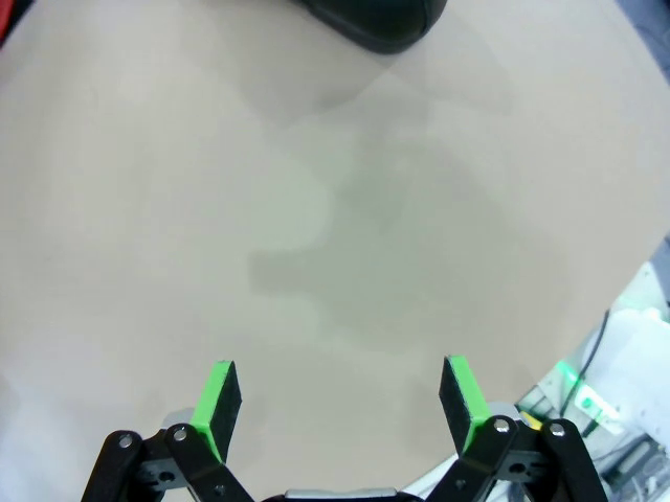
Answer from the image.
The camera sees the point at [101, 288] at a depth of 271 mm.
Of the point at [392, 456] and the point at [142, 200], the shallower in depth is the point at [142, 200].
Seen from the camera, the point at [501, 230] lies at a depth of 269 mm.
